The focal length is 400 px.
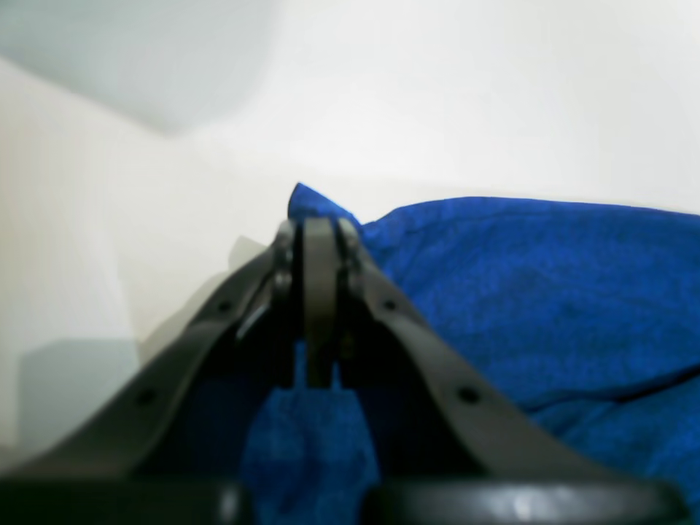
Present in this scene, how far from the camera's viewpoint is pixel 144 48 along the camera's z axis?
0.163m

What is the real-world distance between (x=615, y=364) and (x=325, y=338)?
13.4 centimetres

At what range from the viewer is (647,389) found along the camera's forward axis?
17.3cm

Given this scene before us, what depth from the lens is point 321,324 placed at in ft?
0.321

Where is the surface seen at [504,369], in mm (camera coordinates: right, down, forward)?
(59, 42, 160)

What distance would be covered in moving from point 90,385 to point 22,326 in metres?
0.036

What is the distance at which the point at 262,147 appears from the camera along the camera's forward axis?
168mm

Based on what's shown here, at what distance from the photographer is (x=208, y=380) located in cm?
6.6

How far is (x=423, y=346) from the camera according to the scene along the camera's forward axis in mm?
74

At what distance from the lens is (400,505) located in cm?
3.8

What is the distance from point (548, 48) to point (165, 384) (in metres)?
0.218

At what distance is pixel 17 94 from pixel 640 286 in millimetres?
273

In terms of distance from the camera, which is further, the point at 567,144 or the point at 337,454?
the point at 567,144

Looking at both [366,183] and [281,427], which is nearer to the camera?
[281,427]

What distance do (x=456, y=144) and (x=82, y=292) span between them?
17.2cm

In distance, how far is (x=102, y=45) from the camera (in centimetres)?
16.0

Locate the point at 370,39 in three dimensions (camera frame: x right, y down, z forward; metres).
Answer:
(0.009, -0.101, 0.181)

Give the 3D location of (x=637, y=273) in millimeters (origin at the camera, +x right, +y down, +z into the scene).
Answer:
(120, 5, 177)

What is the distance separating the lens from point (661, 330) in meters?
0.175

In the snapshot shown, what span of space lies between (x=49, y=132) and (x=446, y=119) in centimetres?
17.1

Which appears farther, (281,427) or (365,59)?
(365,59)
